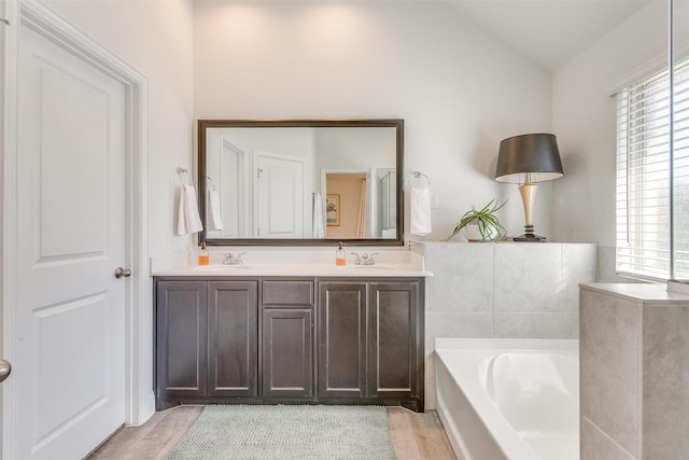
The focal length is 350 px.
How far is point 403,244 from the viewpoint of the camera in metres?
2.62

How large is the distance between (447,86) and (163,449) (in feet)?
9.57

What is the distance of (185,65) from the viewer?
8.34 ft

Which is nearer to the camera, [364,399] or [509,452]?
[509,452]

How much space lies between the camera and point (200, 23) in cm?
263

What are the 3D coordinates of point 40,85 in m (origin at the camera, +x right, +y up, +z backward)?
(-1.28, 0.61, -1.47)

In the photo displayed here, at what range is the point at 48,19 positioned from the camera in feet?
4.70

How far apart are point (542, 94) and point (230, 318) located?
2731mm

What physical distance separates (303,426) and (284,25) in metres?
2.75

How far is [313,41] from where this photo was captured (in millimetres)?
2637

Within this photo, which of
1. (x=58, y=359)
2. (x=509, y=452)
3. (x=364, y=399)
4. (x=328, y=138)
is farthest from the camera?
(x=328, y=138)

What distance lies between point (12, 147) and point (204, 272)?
110 centimetres

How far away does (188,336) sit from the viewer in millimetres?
2170

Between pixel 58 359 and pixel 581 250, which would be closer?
pixel 58 359

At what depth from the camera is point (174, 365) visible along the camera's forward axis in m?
2.17

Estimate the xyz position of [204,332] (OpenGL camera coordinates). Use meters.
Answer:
(-0.87, -0.64, -2.17)

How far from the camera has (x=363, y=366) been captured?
7.06 feet

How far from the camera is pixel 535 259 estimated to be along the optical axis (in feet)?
7.13

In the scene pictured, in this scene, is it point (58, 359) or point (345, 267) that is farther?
point (345, 267)

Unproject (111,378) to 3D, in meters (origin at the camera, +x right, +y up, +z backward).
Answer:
(-1.28, -0.81, -1.91)

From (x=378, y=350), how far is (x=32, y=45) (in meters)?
2.24

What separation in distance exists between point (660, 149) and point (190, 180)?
288cm

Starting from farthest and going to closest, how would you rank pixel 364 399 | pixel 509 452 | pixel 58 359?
pixel 364 399, pixel 58 359, pixel 509 452
